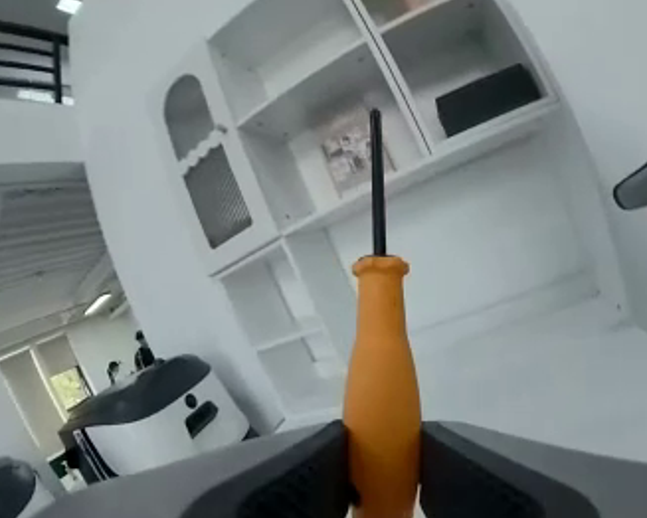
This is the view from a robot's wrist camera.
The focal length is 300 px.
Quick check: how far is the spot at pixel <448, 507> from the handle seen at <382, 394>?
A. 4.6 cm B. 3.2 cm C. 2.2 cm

A

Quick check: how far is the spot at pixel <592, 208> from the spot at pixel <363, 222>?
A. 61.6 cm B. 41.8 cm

A

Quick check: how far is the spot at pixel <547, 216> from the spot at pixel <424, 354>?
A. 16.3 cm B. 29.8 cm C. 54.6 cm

C

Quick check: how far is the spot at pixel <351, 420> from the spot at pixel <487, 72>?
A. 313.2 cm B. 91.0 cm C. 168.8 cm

B

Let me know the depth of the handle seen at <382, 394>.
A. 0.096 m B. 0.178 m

A

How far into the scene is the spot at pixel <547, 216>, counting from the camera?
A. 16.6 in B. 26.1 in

B

